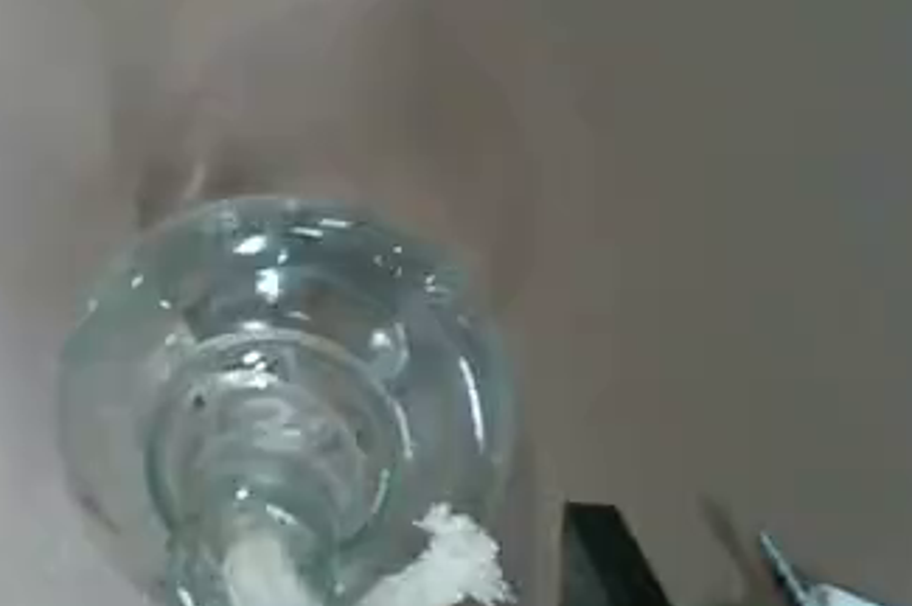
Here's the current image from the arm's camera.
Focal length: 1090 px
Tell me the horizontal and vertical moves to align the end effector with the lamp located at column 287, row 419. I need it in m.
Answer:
Correction is 0.005 m right and 0.005 m up.
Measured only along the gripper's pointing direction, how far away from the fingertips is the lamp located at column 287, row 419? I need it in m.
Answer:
0.030 m along the approach axis.
